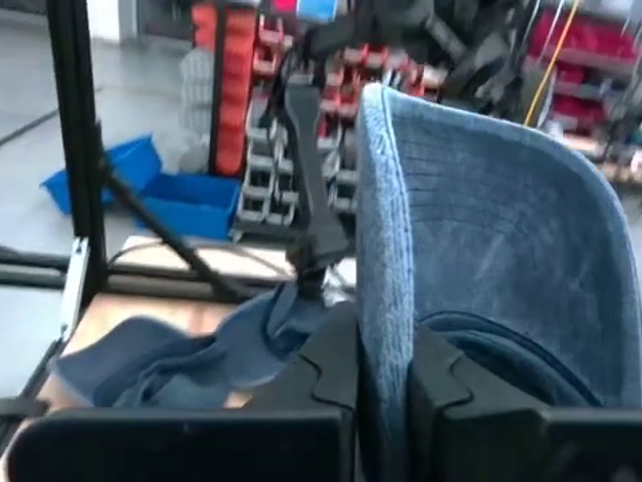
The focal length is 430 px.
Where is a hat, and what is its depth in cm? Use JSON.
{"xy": [149, 367], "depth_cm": 58.6}
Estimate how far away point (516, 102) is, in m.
0.425
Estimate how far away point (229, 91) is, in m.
2.560
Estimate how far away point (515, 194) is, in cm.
15.3
